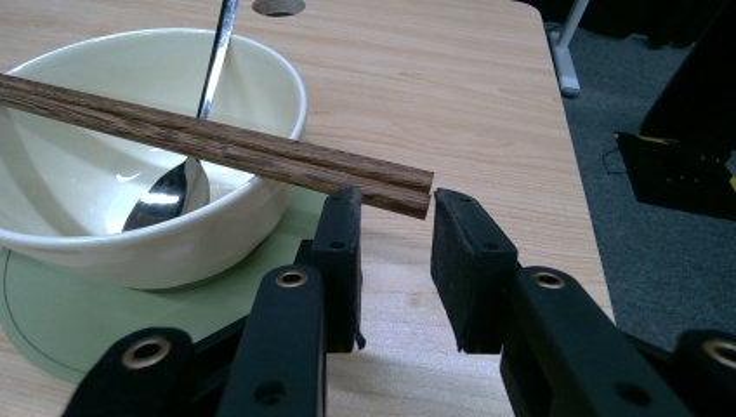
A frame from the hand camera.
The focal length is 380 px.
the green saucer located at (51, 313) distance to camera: 0.153 m
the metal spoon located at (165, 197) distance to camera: 0.157 m
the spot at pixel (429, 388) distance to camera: 0.146 m
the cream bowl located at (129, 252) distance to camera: 0.105 m
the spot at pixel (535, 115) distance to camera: 0.262 m
